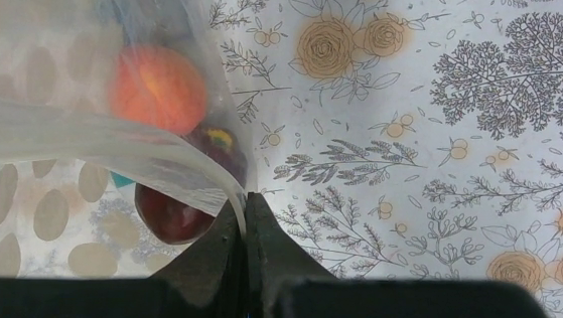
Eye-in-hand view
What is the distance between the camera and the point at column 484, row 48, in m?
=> ~0.304 metres
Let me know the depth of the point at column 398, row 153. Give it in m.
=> ~0.328 metres
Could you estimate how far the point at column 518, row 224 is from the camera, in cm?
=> ~32.9 centimetres
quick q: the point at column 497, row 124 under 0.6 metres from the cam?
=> Yes
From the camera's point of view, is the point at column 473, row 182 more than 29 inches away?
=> No
